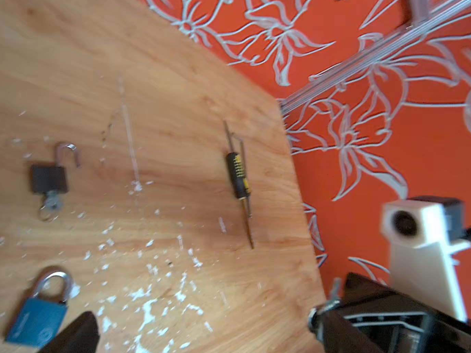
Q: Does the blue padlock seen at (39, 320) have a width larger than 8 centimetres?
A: no
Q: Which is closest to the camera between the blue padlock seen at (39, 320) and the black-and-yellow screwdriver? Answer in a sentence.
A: Between the blue padlock seen at (39, 320) and the black-and-yellow screwdriver, the lens is nearest to the blue padlock.
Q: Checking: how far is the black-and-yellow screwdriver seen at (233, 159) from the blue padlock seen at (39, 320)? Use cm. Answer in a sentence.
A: The distance of the black-and-yellow screwdriver seen at (233, 159) from the blue padlock seen at (39, 320) is about 38 centimetres.
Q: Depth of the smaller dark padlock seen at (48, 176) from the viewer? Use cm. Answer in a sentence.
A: By my estimate, the smaller dark padlock seen at (48, 176) is 25 centimetres from the camera.
